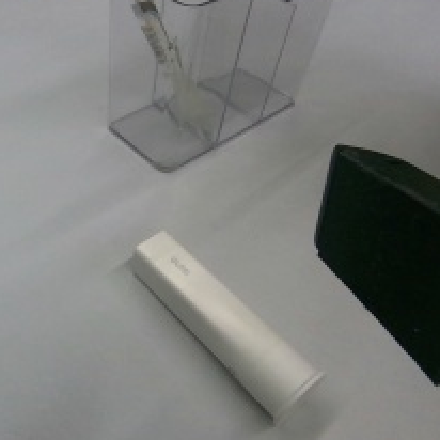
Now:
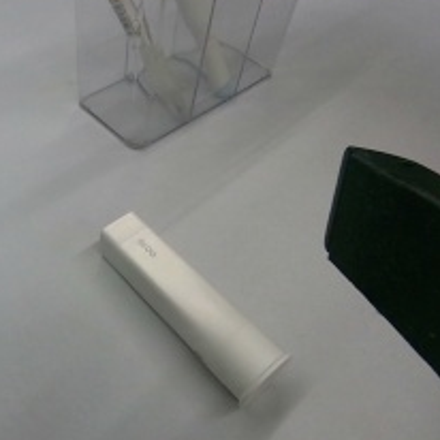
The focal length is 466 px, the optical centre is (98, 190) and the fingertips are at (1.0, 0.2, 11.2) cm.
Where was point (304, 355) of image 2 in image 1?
[338, 374]
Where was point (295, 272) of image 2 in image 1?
[325, 293]
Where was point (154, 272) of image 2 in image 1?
[188, 289]
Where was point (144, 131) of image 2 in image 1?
[172, 154]
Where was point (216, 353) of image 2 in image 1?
[250, 370]
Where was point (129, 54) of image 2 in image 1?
[158, 81]
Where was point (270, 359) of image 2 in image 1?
[304, 377]
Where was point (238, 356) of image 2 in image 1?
[272, 373]
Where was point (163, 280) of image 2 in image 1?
[196, 298]
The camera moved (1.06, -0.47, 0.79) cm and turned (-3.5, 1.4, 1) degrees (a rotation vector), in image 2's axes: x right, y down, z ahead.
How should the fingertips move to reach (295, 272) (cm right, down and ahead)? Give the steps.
Same point in image 1: (325, 293)
Lens distortion: small
Corrected for the turn = (325, 293) rotated by (3.5, -1.4, -1) degrees = (310, 259)
Parallax in x = 310 - 295 = 15 px
Pixels from centre = 310 - 98 = 212 px
Depth = (focal length * move right - pixels from centre * move ahead) / parallax = (466 * 1.06 - 212 * 0.79) / 15 = (493.96 - 167.48) / 15 = 326.48 / 15 = 21.8 cm
Right of the camera = (x - centre x) * depth / focal length = (295 - 98) * 21.8 / 466 = 9.2 cm
Down from the camera = (y - centre y) * depth / focal length = (272 - 190) * 21.8 / 466 = 3.8 cm
From the fingertips = (right, down, depth) - fingertips = (9.2, 3.8, 21.8) - (1.0, 0.2, 11.2) = (8.2, 3.6, 10.6) cm
Would closing now pinch that exact spot? no
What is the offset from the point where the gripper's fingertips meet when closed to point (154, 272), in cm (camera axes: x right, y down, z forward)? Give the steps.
Same point in image 1: (188, 289)
Lens distortion: small
Corrected for the turn = (188, 289) rotated by (3.5, -1.4, -1) degrees = (177, 258)
Parallax in x = 177 - 154 = 23 px
Pixels from centre = 177 - 98 = 79 px
Depth = (focal length * move right - pixels from centre * move ahead) / parallax = (466 * 1.06 - 79 * 0.79) / 23 = (493.96 - 62.41) / 23 = 431.55 / 23 = 18.8 cm
Right of the camera = (x - centre x) * depth / focal length = (154 - 98) * 18.8 / 466 = 2.3 cm
Down from the camera = (y - centre y) * depth / focal length = (272 - 190) * 18.8 / 466 = 3.3 cm
From the fingertips = (right, down, depth) - fingertips = (2.3, 3.3, 18.8) - (1.0, 0.2, 11.2) = (1.3, 3.1, 7.6) cm
Would closing now pinch that exact spot? no
